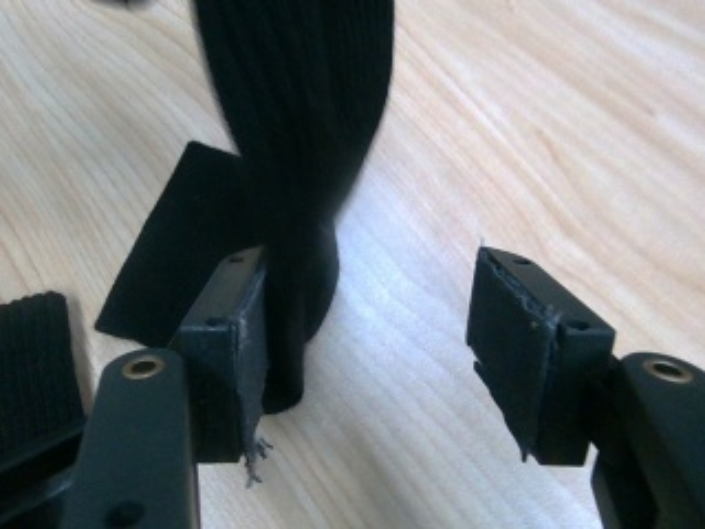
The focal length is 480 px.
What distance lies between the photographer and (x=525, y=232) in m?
0.20

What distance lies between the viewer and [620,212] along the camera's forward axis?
0.20 meters

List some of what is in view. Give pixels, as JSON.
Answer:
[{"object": "hanging sock", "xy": [300, 133]}]

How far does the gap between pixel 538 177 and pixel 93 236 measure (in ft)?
0.59

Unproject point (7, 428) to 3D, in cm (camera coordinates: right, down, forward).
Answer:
(-9.9, 4.7, 13.2)

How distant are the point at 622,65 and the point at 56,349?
0.28 meters

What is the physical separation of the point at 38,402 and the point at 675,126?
0.930ft

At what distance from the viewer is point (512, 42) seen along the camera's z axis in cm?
25.0

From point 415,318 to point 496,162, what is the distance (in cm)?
8.4

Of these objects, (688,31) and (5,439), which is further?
(688,31)

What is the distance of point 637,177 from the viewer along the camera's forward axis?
215 millimetres

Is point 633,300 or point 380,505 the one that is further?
point 633,300

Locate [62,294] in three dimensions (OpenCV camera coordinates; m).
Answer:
(-0.096, 0.010, 0.153)

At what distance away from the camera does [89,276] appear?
16.5 centimetres

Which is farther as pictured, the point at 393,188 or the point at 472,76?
the point at 472,76

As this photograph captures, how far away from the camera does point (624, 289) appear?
0.19 m

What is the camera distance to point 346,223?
18.7 cm

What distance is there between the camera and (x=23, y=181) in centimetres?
17.9
